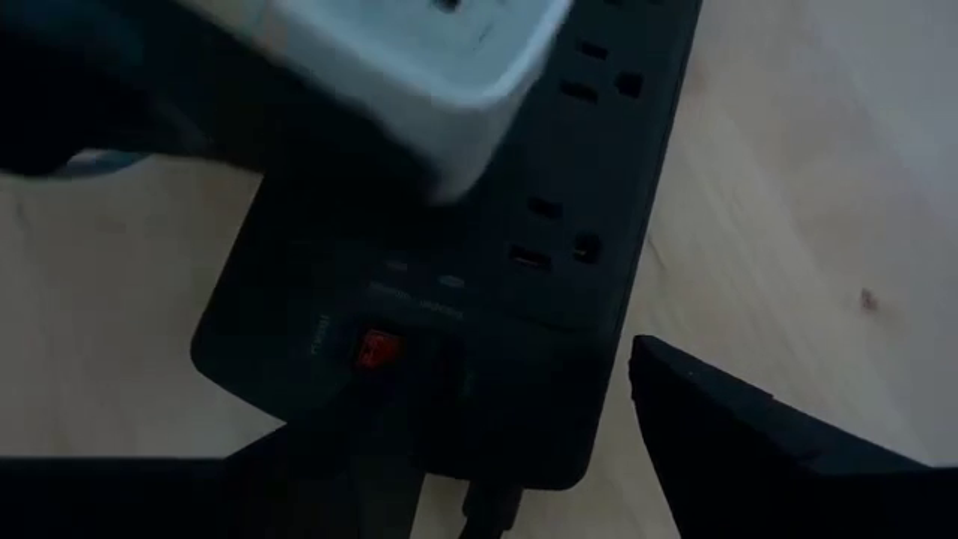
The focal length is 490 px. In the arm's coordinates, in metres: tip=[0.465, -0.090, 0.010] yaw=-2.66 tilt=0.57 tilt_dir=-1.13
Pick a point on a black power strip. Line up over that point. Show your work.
Black power strip: pixel (494, 300)
Going straight down, the gripper lands at: (531, 353)
Offset right in the image ≈ -0.008 m
Offset up in the image ≈ 0.010 m
Image right, in the arm's axes = (cos(yaw), sin(yaw)) = (cos(-2.66), sin(-2.66)) = (-0.886, -0.463)
Image up, in the arm's axes = (-sin(yaw), cos(yaw)) = (0.463, -0.886)
Move = offset right * image right + offset up * image up = -0.008 * (-0.886, -0.463) + 0.010 * (0.463, -0.886) = (0.012, -0.005) m
New position = tip + move = (0.465, -0.090) + (0.012, -0.005) = (0.477, -0.095) m
Length of the move = sqrt(0.012^2 + (-0.005)^2) = 0.013 m
Already lined up (within 0.02 m)? 0.013 < 0.02, so yes
